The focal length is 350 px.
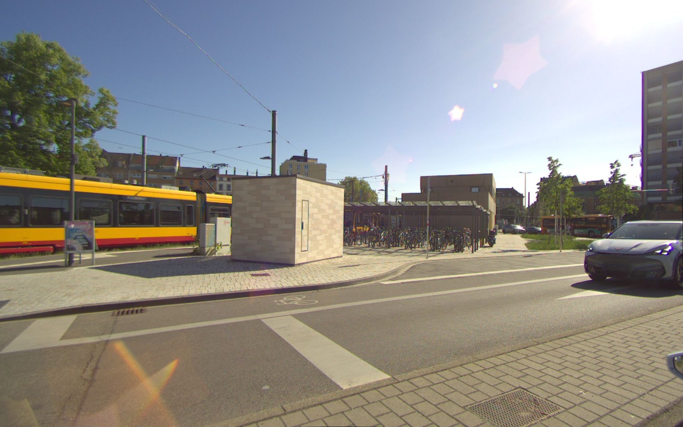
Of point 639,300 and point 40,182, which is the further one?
point 40,182

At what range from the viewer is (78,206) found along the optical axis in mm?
18154

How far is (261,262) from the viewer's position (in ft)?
38.5

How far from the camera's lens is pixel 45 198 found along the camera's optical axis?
16762 mm

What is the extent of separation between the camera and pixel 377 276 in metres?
9.39

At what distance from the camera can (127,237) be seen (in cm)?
1817

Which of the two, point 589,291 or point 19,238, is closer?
point 589,291

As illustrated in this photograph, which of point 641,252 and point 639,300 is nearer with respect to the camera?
point 639,300

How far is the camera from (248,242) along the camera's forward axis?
12121 millimetres

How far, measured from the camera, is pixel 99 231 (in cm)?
1687

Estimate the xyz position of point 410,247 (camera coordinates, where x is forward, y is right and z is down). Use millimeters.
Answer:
(18675, 3557, 1628)

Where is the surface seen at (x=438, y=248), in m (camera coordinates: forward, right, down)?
(18.83, 5.07, 1.66)

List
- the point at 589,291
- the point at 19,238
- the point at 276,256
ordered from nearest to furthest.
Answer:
the point at 589,291 < the point at 276,256 < the point at 19,238

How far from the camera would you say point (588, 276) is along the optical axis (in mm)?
9622

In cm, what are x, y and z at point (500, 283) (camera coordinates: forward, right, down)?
(823, 368, 151)

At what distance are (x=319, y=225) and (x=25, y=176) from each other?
40.5 feet

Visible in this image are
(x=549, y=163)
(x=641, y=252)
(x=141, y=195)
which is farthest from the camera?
(x=549, y=163)

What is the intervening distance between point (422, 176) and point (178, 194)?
33.8m

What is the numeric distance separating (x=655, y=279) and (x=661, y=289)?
76.1 inches

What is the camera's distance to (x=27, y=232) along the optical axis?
14344mm

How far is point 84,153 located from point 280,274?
44.6 meters

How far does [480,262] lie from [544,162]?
602 inches

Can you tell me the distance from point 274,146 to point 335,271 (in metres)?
11.0
